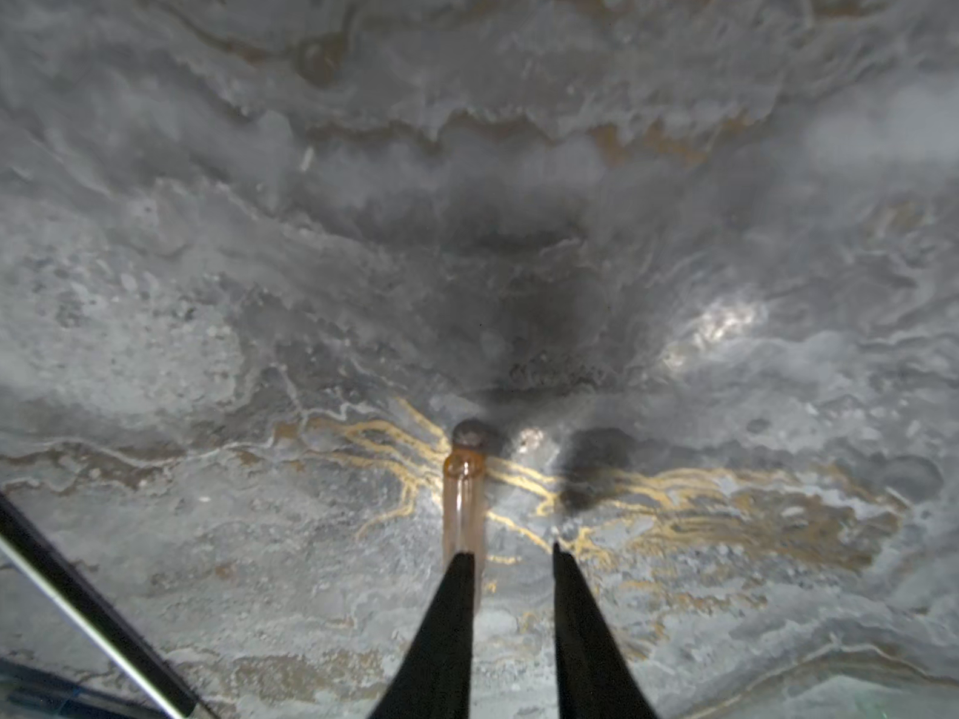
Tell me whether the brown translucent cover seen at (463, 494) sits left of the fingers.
yes
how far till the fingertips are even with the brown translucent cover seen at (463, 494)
Looks like 1.4 centimeters.
